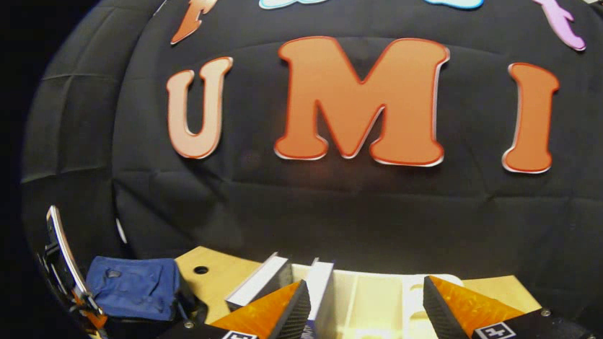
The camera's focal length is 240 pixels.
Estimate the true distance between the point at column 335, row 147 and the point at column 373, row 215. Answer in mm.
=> 183 millimeters
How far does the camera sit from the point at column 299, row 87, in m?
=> 0.465 meters
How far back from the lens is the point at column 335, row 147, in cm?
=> 47.2 centimeters
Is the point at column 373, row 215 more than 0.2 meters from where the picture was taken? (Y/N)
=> Y
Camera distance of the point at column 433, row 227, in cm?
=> 44.7 centimeters
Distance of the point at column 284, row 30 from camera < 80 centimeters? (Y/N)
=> Y
